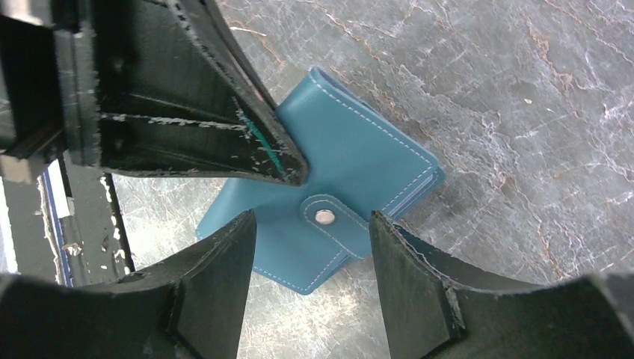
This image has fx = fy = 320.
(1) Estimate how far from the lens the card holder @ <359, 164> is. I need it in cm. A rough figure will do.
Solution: 14 cm.
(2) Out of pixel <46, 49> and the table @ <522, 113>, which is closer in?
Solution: Pixel <46, 49>.
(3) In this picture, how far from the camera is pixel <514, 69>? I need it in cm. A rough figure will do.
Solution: 19 cm.
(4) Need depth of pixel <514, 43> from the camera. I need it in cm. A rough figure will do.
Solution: 19 cm.
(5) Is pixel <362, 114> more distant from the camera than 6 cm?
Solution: Yes.
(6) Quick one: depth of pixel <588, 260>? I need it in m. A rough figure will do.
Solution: 0.17 m.
